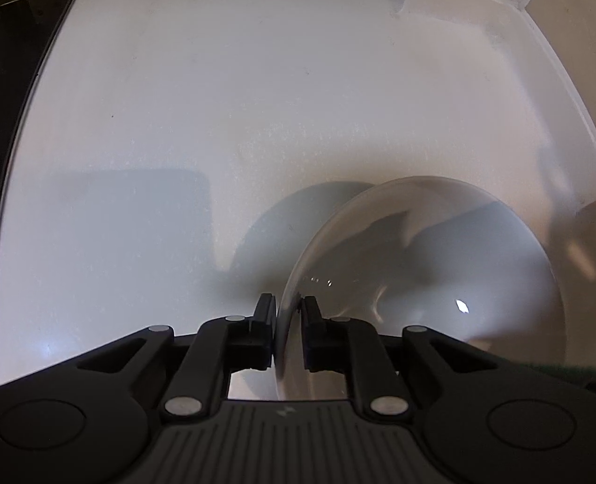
How far does the glossy white ceramic bowl @ column 428, row 263 lie from the point of view of this shot?
19.2 centimetres
Where along the depth axis is the white tabletop @ column 194, row 104, counting from the camera?
22.9 centimetres
Work out how far pixel column 563, row 237 is from the camera's viewpoint.
25.8 centimetres
